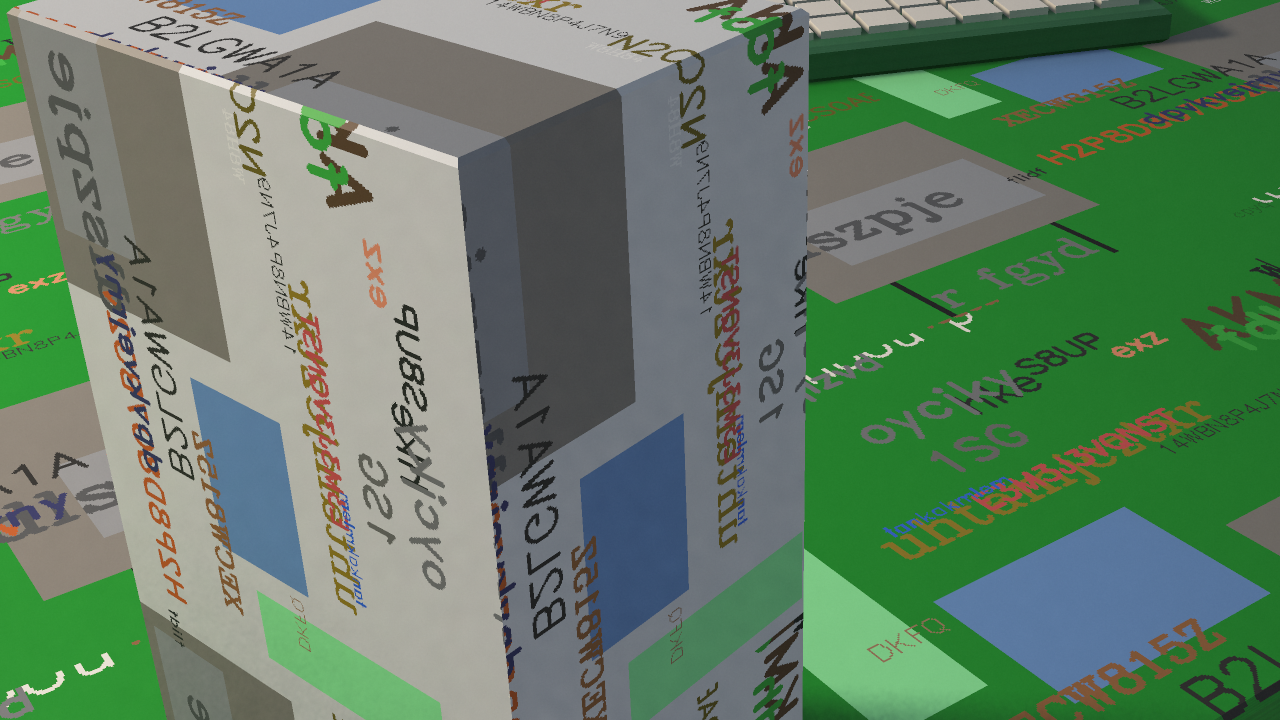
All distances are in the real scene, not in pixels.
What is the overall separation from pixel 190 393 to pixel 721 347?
7.9cm

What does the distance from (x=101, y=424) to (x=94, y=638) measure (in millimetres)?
117

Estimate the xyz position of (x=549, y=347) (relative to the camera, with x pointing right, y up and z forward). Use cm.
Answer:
(-1.1, 0.2, 21.1)

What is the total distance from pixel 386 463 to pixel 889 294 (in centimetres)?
30.1

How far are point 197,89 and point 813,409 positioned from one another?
0.843ft

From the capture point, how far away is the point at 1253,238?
1.728ft

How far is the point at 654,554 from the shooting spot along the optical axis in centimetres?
24.2

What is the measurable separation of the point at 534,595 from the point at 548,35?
7.3 centimetres

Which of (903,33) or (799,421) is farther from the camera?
(903,33)

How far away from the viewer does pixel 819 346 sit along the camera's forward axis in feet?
1.571

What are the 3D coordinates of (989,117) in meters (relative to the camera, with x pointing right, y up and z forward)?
(0.125, 0.087, 0.619)

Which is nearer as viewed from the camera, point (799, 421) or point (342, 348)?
point (342, 348)

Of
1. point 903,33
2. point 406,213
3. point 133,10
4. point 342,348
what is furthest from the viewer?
point 903,33

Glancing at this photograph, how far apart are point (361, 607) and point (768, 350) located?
0.068 m

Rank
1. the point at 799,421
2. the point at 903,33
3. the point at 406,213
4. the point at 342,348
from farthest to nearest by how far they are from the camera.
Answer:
the point at 903,33 > the point at 799,421 > the point at 342,348 > the point at 406,213

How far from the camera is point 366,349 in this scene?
0.216 meters

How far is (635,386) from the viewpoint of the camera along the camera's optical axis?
0.743 feet

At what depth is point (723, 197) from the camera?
0.228 metres

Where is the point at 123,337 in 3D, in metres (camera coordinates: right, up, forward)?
(-0.078, 0.003, 0.260)

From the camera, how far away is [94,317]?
0.866ft

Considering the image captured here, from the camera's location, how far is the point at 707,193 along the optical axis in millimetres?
225

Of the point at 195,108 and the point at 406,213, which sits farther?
the point at 195,108

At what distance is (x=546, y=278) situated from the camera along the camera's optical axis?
20.6 cm
